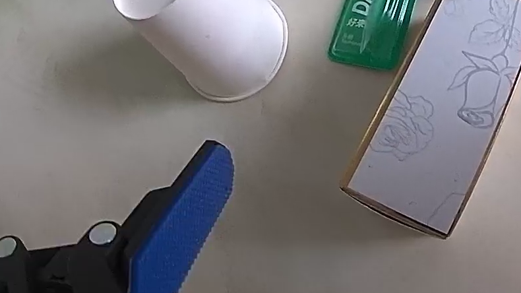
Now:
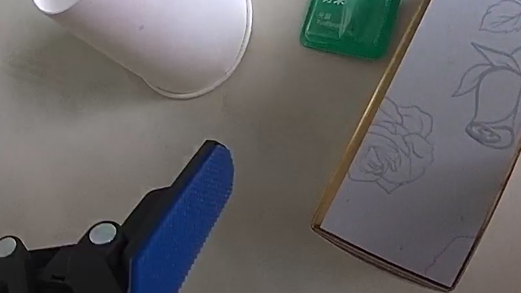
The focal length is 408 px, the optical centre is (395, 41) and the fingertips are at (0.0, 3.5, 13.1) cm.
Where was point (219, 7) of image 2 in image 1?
[263, 26]
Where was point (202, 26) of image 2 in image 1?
[250, 41]
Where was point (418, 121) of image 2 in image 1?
[422, 107]
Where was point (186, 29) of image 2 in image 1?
[240, 41]
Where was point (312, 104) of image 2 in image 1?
[337, 106]
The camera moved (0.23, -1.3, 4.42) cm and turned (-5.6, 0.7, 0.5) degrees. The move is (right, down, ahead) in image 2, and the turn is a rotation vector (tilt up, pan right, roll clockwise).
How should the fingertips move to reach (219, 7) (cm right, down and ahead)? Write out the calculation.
Same point in image 1: (263, 26)
Lens distortion: too large to triangulate
Depth by eye ≈ 15.9 cm
Right of the camera ≈ -7.4 cm
Down from the camera ≈ -1.4 cm
Offset = (right, down, depth) - fingertips = (-7.4, -1.4, 15.9) - (0.0, 3.5, 13.1) = (-7.4, -4.9, 2.8) cm
Is that point where the fingertips would close? no
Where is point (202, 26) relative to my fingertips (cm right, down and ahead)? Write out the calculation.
Same point in image 1: (250, 41)
Lens distortion: too large to triangulate
Depth by eye ≈ 14.8 cm
Right of the camera ≈ -7.6 cm
Down from the camera ≈ -0.6 cm
Offset = (right, down, depth) - fingertips = (-7.6, -0.6, 14.8) - (0.0, 3.5, 13.1) = (-7.6, -4.1, 1.7) cm
Is that point where the fingertips would close? no
